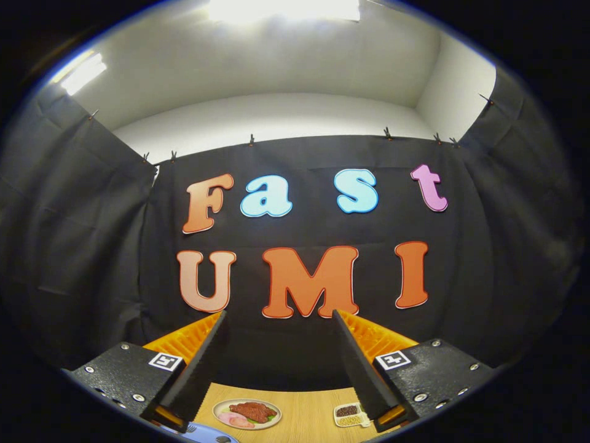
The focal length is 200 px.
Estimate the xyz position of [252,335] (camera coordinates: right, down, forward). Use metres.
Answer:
(-0.154, 0.492, 0.637)

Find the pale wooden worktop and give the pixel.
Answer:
(308,425)

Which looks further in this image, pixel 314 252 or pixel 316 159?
pixel 316 159

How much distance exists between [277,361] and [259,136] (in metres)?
1.323

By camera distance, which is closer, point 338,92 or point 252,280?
point 252,280

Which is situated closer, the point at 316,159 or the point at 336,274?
the point at 336,274

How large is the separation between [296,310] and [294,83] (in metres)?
2.393

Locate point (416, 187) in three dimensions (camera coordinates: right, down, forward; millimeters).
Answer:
(574, -188, 810)

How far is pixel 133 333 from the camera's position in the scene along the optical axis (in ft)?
1.934

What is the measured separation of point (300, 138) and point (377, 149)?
1.396 feet

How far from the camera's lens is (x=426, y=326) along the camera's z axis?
571 mm

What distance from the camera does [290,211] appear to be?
827mm

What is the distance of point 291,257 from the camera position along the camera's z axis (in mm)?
742

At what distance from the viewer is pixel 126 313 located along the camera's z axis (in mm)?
624

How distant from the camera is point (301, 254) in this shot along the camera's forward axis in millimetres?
745

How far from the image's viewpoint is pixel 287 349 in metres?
0.602

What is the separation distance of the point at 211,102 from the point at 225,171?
1.762m

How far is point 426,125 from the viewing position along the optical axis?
63.39 inches
